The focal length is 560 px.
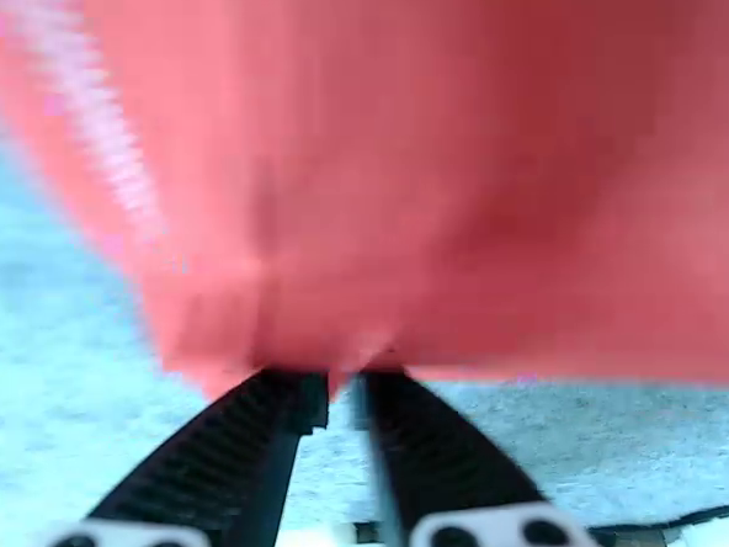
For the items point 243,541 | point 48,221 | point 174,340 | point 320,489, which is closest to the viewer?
point 243,541

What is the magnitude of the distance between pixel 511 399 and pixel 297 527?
0.132 metres

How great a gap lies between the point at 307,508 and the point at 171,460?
6.49 inches

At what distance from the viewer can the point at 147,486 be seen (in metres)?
0.086

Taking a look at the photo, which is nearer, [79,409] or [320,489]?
[79,409]

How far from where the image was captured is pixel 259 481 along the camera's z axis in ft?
0.291

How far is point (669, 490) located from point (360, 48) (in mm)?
270

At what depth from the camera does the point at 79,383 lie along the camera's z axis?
15.5 cm

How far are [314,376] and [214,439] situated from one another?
31 millimetres

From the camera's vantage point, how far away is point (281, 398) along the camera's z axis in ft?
0.365

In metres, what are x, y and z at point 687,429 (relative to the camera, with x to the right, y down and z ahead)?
(0.118, 0.057, 0.211)

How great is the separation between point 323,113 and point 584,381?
0.128 m

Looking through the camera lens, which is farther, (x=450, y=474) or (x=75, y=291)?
(x=75, y=291)

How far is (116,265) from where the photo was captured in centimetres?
11.5

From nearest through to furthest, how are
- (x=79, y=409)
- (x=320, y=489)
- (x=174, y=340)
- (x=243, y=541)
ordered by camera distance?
1. (x=243, y=541)
2. (x=174, y=340)
3. (x=79, y=409)
4. (x=320, y=489)

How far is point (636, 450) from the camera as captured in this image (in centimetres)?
22.3

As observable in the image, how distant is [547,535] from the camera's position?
78mm

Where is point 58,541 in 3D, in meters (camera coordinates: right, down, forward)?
(-0.040, 0.035, 0.073)

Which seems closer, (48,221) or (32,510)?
(48,221)

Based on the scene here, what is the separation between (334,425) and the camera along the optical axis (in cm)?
18.6

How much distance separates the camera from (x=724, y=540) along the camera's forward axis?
0.316 meters

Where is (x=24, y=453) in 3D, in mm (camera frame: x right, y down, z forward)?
(-116, 61, 188)

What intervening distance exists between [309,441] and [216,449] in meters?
0.103
